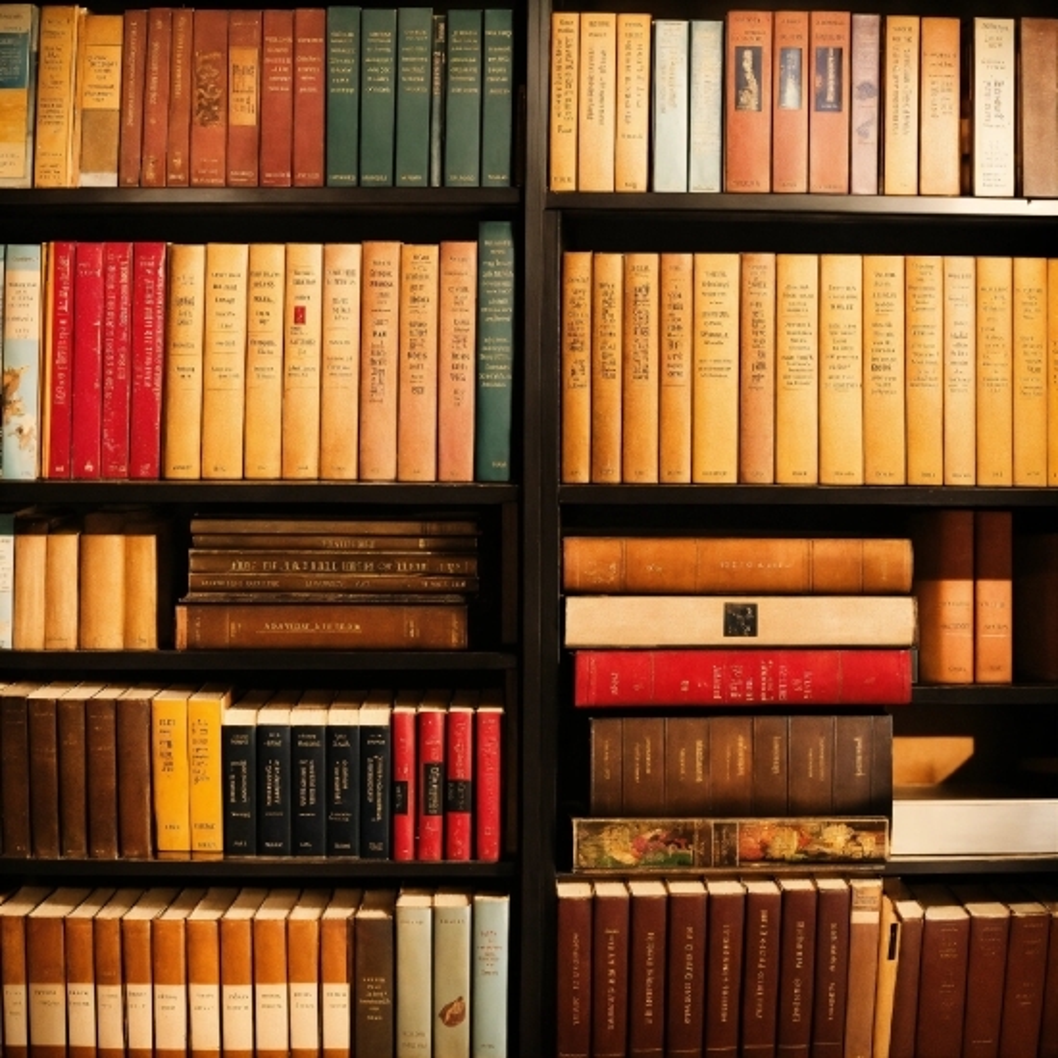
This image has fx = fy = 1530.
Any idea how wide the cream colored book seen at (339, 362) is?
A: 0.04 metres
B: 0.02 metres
A
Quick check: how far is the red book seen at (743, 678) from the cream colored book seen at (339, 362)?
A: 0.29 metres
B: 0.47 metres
B
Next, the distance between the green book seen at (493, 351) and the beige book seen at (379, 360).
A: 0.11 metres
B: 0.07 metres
A
